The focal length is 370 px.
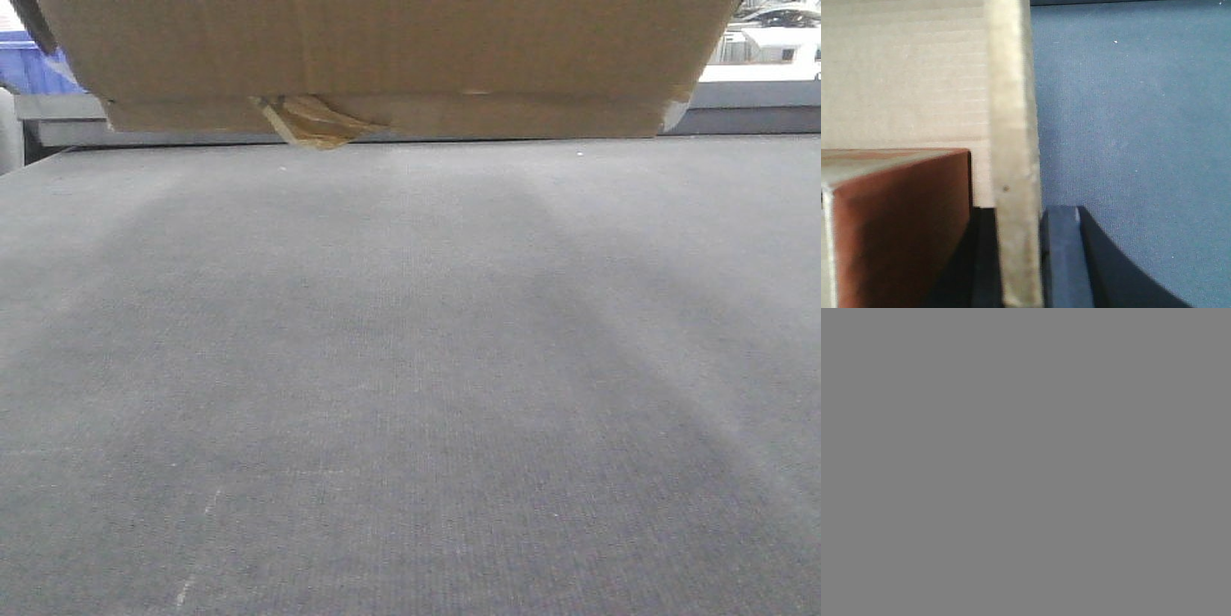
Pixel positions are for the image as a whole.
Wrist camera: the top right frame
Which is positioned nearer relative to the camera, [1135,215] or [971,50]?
[971,50]

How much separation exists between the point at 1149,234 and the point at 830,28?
42.1 cm

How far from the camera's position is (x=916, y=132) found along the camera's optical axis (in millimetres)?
262

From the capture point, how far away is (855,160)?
150 mm

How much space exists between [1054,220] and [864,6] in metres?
0.243

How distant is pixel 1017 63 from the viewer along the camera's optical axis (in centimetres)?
7.3

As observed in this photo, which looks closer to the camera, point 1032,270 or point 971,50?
point 1032,270

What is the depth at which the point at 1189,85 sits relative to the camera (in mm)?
573

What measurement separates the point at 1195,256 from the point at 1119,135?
0.621 ft

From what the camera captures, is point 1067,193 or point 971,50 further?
point 1067,193

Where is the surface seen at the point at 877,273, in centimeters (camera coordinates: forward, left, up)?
(12.0, 4.7, -3.8)

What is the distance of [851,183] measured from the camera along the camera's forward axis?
0.104 m

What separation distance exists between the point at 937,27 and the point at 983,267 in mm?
218

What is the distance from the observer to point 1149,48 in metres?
0.611

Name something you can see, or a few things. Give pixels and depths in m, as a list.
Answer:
- reddish-brown box [893,219]: 0.126 m

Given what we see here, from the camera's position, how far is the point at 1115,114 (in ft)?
1.846

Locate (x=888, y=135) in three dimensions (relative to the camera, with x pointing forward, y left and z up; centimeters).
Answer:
(26.3, 9.8, 1.3)

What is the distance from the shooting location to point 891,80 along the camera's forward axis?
0.265 m
